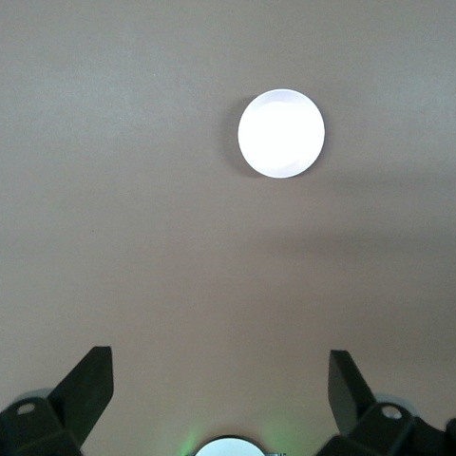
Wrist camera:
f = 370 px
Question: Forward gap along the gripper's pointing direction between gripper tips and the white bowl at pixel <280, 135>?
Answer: 39.3 centimeters.

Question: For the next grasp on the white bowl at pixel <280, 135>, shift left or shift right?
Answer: Right.

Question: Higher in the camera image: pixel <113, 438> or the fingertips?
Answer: The fingertips.

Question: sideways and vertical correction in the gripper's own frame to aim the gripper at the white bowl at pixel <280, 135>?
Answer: Right by 6.3 centimeters, up by 17.1 centimeters.

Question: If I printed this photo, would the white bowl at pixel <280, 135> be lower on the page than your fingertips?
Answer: No.

